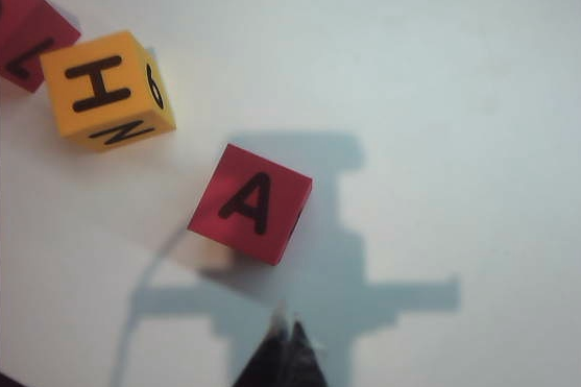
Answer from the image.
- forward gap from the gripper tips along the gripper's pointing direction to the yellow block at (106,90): 177 mm
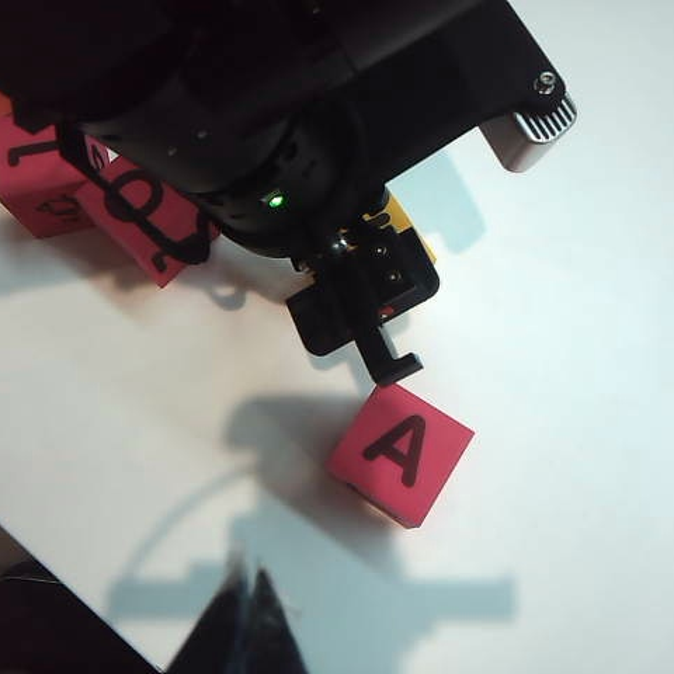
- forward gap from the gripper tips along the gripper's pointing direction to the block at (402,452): 162 mm
